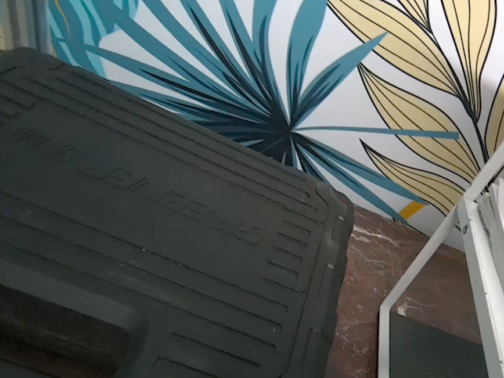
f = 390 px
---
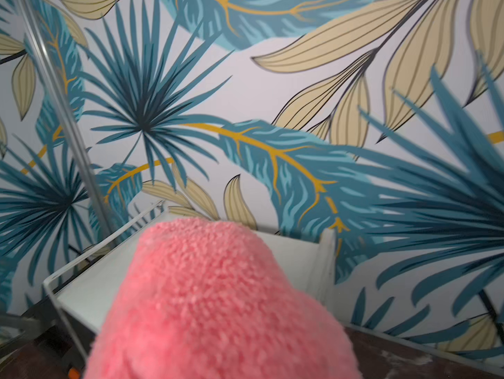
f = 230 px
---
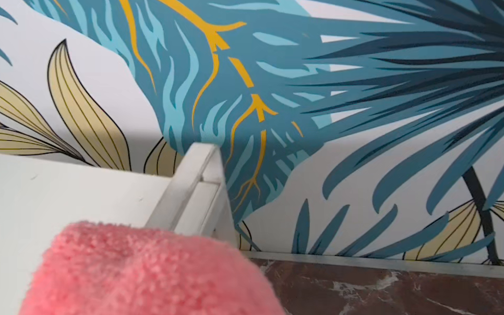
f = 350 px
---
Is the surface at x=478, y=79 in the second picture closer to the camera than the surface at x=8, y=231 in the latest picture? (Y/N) N.
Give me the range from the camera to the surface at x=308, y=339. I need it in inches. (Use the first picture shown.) 11 inches.
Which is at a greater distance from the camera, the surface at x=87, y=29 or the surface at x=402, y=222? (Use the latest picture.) The surface at x=402, y=222.
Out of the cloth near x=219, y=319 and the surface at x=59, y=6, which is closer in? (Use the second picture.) The cloth near x=219, y=319.
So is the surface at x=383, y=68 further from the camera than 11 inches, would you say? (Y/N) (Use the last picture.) Y.
